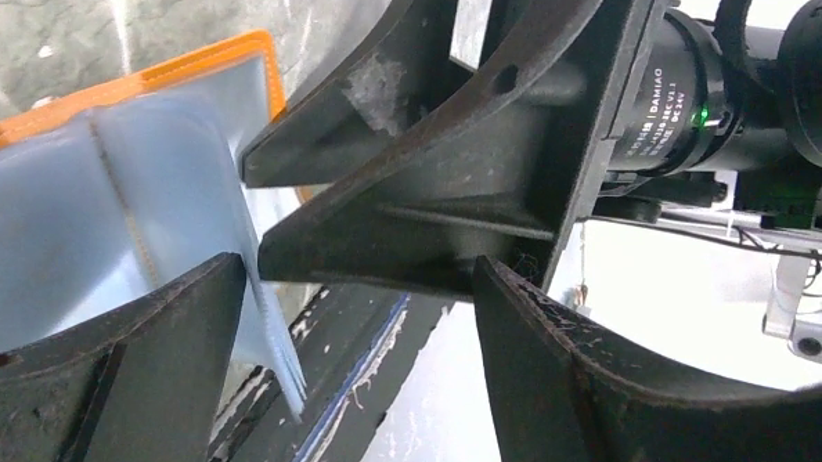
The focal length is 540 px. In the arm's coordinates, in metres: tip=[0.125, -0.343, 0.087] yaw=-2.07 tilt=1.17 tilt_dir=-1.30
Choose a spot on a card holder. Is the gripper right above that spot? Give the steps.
Card holder: pixel (69, 220)
Where the gripper would land: (382, 272)
Error right in the image ≈ -0.039 m
Error up in the image ≈ 0.014 m
Image right, in the arm's axes = (cos(yaw), sin(yaw)) = (cos(-2.07), sin(-2.07)) = (-0.479, -0.878)
Image up, in the arm's axes = (-sin(yaw), cos(yaw)) = (0.878, -0.479)
Move = error right * image right + error up * image up = -0.039 * (-0.479, -0.878) + 0.014 * (0.878, -0.479) = (0.031, 0.028) m
New position = tip + move = (0.125, -0.343) + (0.031, 0.028) = (0.156, -0.315) m
Distance to move = sqrt(0.031^2 + 0.028^2) = 0.042 m
Lined up (within 0.02 m)? 0.042 >= 0.02, so no
